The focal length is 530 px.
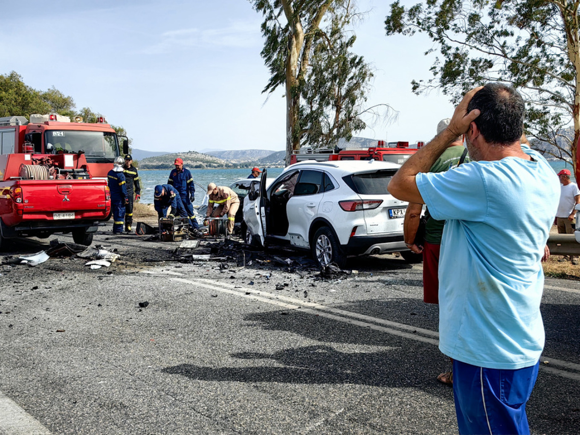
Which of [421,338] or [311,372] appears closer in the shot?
[311,372]

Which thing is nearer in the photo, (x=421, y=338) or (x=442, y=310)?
(x=442, y=310)

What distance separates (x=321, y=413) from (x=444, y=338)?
1636 millimetres

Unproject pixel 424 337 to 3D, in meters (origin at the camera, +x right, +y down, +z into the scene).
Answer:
(1.29, 1.15, 5.01)

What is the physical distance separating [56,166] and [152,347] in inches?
377

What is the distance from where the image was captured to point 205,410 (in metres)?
3.51

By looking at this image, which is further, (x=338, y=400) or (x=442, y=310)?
(x=338, y=400)

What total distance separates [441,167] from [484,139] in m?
2.23

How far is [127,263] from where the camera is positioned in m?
9.63

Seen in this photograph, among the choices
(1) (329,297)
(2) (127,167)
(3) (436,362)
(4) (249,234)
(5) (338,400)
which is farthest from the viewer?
(2) (127,167)

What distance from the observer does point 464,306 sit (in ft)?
6.46

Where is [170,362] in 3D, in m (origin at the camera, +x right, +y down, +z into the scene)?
(-1.01, 1.22, 4.42)

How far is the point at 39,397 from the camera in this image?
374 cm

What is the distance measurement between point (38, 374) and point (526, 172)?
12.8ft

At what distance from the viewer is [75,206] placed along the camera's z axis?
1060 cm

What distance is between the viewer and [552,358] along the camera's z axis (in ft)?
14.6

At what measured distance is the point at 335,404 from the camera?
3.57m

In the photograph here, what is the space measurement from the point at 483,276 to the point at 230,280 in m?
6.41

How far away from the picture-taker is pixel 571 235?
19.7 feet

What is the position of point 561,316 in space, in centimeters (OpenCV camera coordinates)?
(296, 108, 572)

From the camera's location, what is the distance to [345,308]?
20.3 ft

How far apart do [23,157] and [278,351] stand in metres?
10.2

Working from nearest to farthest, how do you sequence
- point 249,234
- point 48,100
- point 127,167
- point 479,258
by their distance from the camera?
point 479,258
point 249,234
point 127,167
point 48,100
